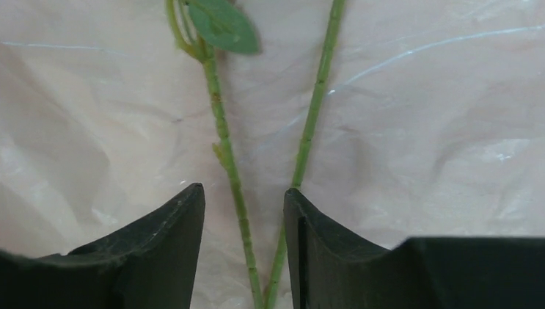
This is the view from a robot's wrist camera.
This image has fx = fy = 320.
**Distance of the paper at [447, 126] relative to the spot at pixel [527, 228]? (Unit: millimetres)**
roughly 61mm

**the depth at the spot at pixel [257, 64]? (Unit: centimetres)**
14.6cm or so.

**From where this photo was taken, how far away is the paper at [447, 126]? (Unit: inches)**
It's roughly 5.7in from the lens.

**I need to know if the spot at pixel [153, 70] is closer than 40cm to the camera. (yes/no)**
Yes.

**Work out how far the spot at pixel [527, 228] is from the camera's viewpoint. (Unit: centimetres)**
Maybe 14.9cm.

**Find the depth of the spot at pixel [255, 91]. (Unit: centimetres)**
14.8cm.

